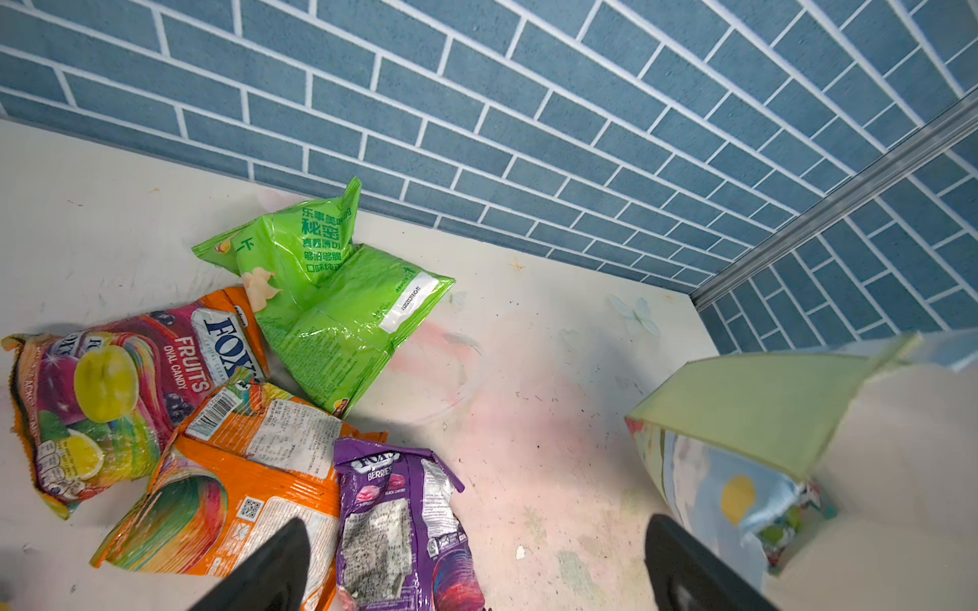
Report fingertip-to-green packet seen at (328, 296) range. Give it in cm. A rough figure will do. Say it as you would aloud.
Twenty-five centimetres.
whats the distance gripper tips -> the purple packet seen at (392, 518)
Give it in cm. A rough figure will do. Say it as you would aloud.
Nineteen centimetres.
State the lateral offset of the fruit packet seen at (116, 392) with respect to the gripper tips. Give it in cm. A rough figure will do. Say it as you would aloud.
Twenty-four centimetres to the left.
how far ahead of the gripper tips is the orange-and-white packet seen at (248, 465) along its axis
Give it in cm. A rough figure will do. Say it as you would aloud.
Eleven centimetres.
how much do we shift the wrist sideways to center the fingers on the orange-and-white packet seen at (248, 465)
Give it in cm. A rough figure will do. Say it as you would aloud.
Sixteen centimetres to the left.
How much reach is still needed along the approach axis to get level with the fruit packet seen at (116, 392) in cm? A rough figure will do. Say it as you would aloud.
Twelve centimetres.
